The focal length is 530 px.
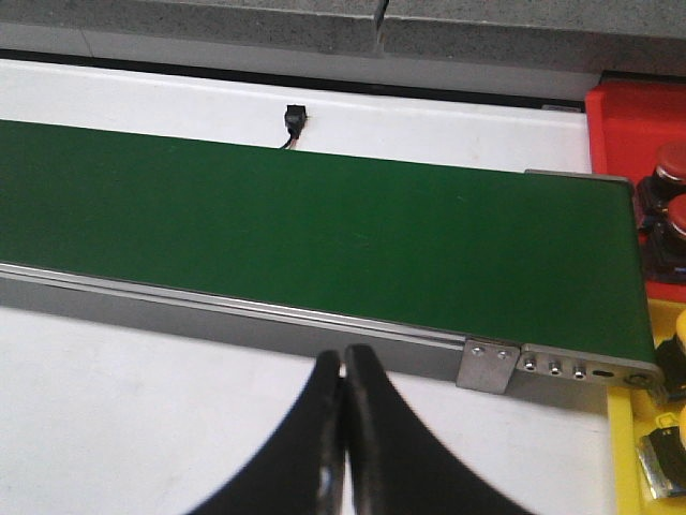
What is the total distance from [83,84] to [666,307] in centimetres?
64.7

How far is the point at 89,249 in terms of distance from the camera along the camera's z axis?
0.39 meters

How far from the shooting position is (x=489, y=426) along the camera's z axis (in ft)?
1.18

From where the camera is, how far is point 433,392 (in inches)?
14.89

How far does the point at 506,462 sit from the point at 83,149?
41.5 centimetres

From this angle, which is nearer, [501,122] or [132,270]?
[132,270]

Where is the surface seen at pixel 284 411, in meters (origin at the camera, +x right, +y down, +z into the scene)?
(-0.039, 0.118, 0.377)

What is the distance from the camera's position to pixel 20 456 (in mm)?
369

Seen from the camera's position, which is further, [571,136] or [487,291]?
[571,136]

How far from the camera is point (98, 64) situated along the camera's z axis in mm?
665

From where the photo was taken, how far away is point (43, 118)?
60.6 cm

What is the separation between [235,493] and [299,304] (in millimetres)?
285

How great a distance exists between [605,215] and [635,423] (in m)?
0.14

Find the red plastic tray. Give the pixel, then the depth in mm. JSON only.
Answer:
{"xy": [632, 113], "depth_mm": 526}

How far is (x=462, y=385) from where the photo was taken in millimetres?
375

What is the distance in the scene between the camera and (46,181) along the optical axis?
43.9 cm

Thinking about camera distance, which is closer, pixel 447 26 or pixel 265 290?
pixel 265 290

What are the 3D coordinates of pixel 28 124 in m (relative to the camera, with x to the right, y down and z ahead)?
(-0.285, -0.110, 0.487)

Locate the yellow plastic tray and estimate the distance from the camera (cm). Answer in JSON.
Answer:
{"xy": [626, 452], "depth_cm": 31.8}
